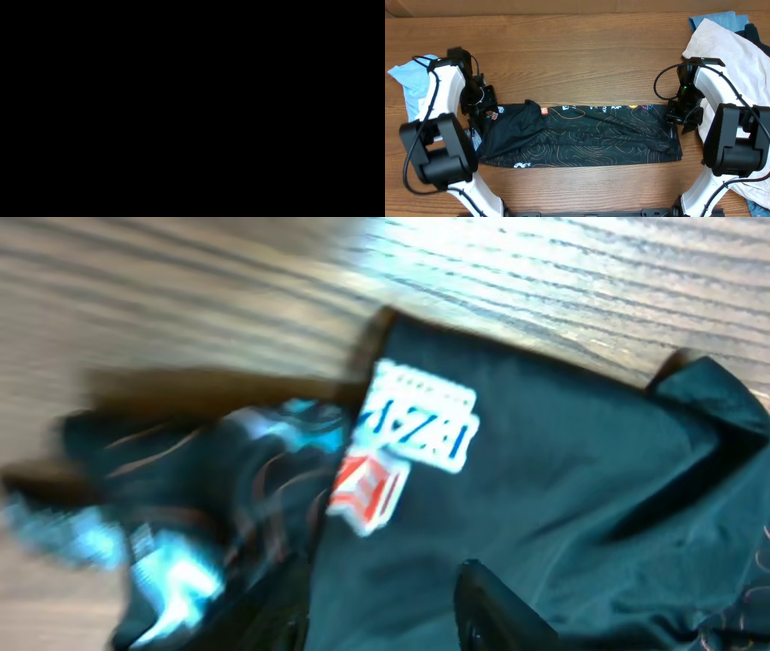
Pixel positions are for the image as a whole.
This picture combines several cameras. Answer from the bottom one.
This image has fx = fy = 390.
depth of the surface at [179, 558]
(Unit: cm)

About 13.2 centimetres.

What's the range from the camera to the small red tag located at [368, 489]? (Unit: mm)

The camera is 133 millimetres from the small red tag located at [368, 489].

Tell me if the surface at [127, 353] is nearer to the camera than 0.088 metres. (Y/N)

N.

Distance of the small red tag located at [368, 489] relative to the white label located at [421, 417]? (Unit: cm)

Just about 3.1 centimetres.

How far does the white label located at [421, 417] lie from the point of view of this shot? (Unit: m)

I'd estimate 0.125 metres.

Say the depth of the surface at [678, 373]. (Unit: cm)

Close to 13.7 centimetres.

